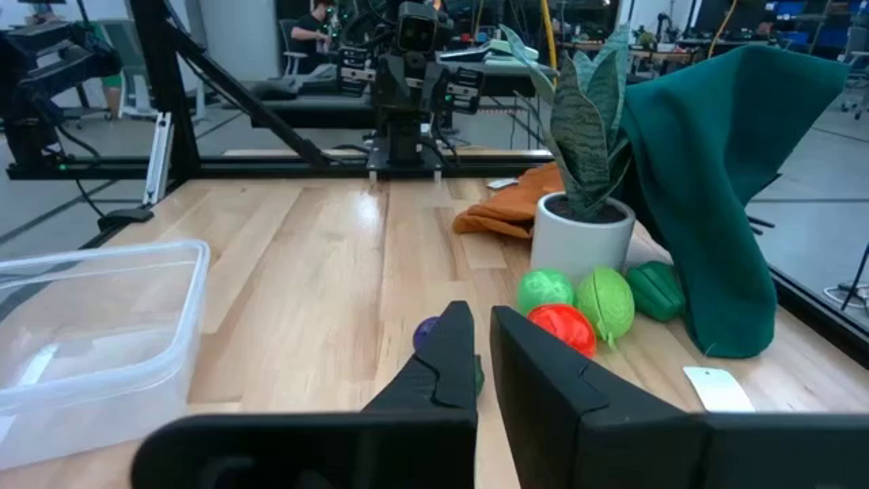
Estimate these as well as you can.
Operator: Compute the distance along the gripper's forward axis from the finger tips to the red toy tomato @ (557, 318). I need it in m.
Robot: 0.187 m.
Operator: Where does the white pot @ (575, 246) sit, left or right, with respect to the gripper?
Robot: Right.
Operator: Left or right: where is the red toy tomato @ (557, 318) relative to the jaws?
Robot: Right.
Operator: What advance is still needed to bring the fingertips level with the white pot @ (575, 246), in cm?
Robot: 29.9 cm.
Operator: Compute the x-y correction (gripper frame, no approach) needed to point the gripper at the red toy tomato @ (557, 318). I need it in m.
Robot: Right: 0.082 m, down: 0.105 m.
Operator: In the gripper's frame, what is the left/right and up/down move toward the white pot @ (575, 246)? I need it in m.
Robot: Right: 0.128 m, down: 0.090 m.
